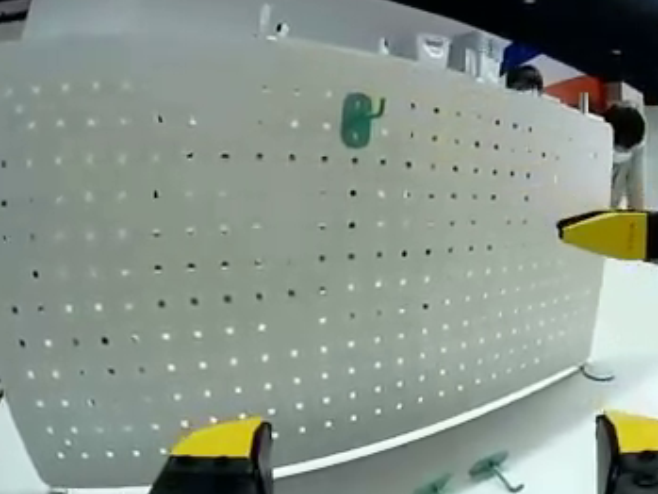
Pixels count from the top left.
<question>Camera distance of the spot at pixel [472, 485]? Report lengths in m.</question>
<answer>0.302 m.</answer>
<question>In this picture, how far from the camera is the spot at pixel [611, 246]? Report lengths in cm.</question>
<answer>16.9 cm.</answer>
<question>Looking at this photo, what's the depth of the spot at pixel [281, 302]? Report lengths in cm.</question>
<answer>31.2 cm.</answer>
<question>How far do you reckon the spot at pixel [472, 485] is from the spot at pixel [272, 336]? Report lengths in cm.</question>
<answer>22.4 cm.</answer>
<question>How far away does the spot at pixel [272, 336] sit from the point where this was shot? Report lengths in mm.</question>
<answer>314 mm.</answer>
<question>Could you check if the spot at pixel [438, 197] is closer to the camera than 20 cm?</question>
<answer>No.</answer>
